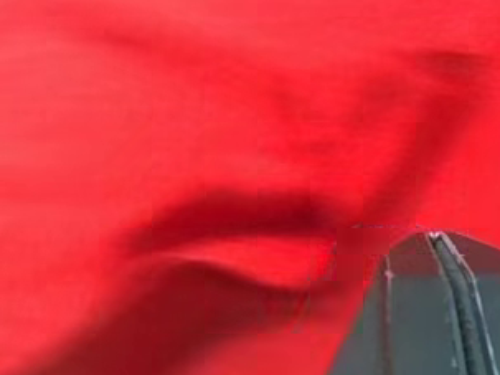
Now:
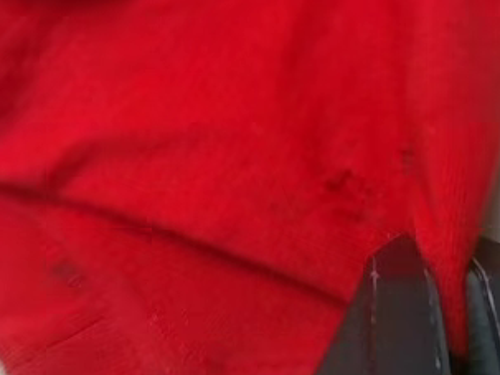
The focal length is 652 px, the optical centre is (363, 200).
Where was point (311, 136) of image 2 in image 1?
out of view
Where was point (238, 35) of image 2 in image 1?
hidden
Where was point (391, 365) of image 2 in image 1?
on the gripper
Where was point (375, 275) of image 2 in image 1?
on the gripper
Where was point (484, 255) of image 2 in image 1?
on the gripper
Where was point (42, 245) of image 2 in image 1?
out of view
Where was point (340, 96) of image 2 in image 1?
out of view
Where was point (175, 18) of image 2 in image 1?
hidden
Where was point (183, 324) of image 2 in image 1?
out of view
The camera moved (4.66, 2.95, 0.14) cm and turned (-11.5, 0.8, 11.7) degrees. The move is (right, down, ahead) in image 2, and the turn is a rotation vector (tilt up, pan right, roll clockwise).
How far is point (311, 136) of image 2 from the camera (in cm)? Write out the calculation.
Match in image 1: out of view, so can't triangulate
Estimated depth ≈ 11.0 cm
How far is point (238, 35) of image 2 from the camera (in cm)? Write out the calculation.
Match in image 1: hidden, so can't triangulate
Estimated depth ≈ 12.7 cm
